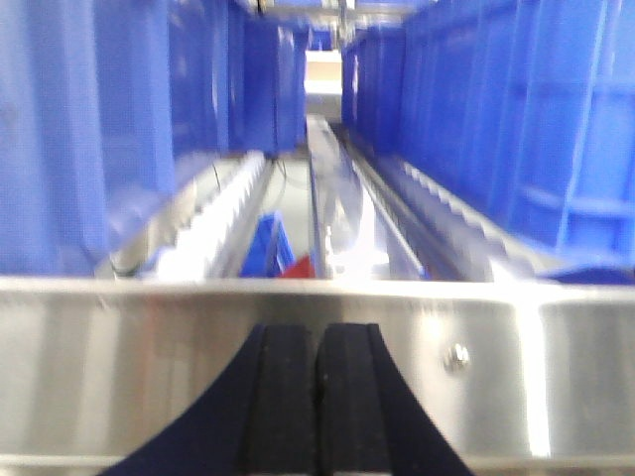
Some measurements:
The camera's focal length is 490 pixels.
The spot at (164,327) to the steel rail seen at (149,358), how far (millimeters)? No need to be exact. My estimate is 13 mm.
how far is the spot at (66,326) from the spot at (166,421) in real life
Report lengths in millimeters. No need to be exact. About 53 mm apart.
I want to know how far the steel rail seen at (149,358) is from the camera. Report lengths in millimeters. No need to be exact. The camera is 192 mm from the steel rail seen at (149,358).
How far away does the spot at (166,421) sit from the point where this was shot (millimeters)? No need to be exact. 191 mm from the camera.
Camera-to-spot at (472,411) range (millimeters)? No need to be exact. Estimated at 191 mm.
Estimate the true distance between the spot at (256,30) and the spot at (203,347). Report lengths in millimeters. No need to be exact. Looks like 530 mm.
